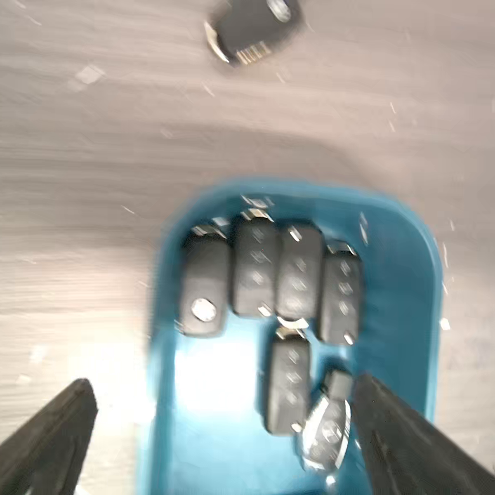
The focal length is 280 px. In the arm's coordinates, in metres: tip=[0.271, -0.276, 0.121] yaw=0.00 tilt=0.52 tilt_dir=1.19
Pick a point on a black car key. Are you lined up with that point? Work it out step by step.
Black car key: at (206, 269)
Where the gripper would land: (192, 327)
Error right in the picture: about 0.009 m
Error up in the picture: about 0.034 m
Picture right, in the arm's axes = (cos(yaw), sin(yaw)) = (cos(0.00), sin(0.00)) = (1.000, 0.000)
Picture up, in the arm's axes = (-sin(yaw), cos(yaw)) = (0.000, 1.000)
Move = error right * picture right + error up * picture up = 0.009 * (1.000, 0.000) + 0.034 * (0.000, 1.000) = (0.009, 0.034) m
Goal = tip + move = (0.271, -0.276) + (0.009, 0.034) = (0.280, -0.242) m
Distance to move = sqrt(0.009^2 + 0.034^2) = 0.035 m
Lined up (within 0.02 m)? 0.035 >= 0.02, so no
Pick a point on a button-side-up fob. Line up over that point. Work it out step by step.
Button-side-up fob: at (327, 428)
Where the gripper would land: (192, 327)
Error right in the picture: about 0.098 m
Error up in the picture: about -0.077 m
Picture right, in the arm's axes = (cos(yaw), sin(yaw)) = (cos(0.00), sin(0.00)) = (1.000, 0.000)
Picture up, in the arm's axes = (-sin(yaw), cos(yaw)) = (0.000, 1.000)
Move = error right * picture right + error up * picture up = 0.098 * (1.000, 0.000) + (-0.077) * (0.000, 1.000) = (0.098, -0.077) m
Goal = tip + move = (0.271, -0.276) + (0.098, -0.077) = (0.369, -0.353) m
Distance to move = sqrt(0.098^2 + (-0.077)^2) = 0.125 m
Lined up before the move (within 0.02 m)? 0.125 >= 0.02, so no
